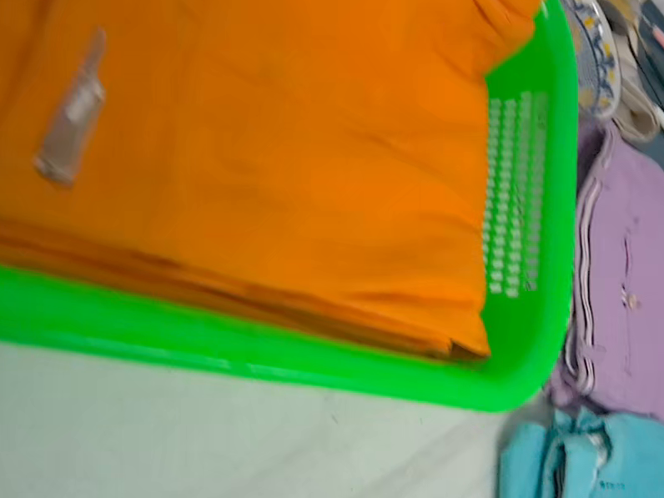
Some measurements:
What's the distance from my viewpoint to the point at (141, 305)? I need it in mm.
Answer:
The point at (141, 305) sits about 193mm away.
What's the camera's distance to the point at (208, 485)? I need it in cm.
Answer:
Close to 29.3cm.
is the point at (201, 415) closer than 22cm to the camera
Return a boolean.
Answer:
false
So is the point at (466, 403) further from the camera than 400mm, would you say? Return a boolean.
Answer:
false
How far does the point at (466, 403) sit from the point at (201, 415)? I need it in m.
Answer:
It comes to 0.127m.
